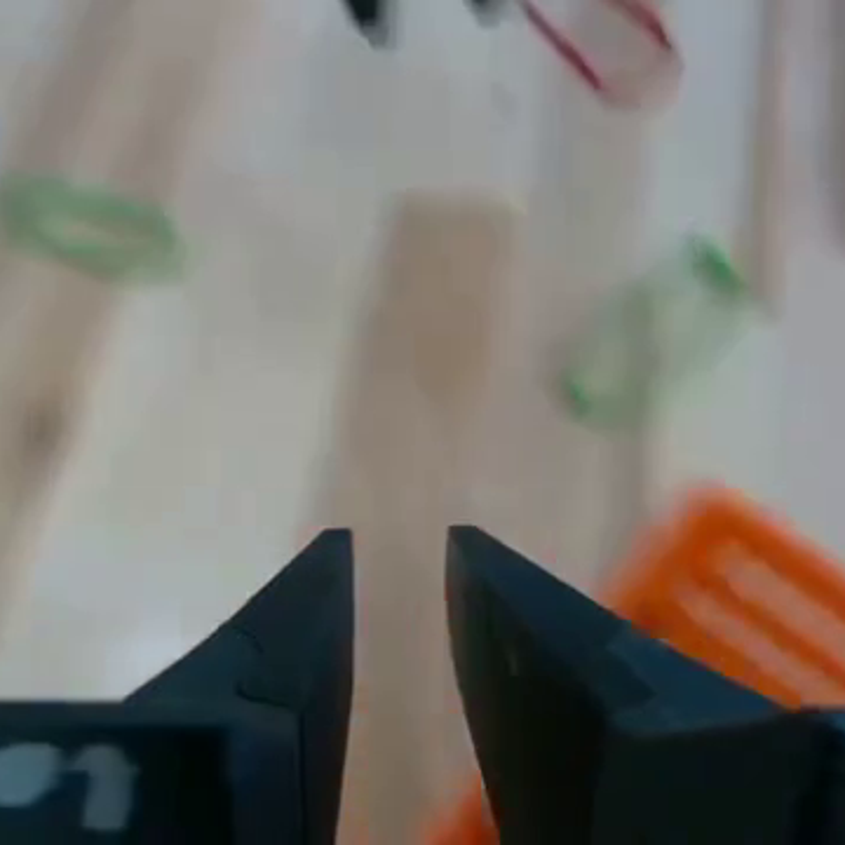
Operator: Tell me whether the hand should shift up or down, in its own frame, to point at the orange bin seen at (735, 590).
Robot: The gripper should go down.
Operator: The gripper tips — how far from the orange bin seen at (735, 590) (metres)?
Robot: About 0.116 metres straight-line.
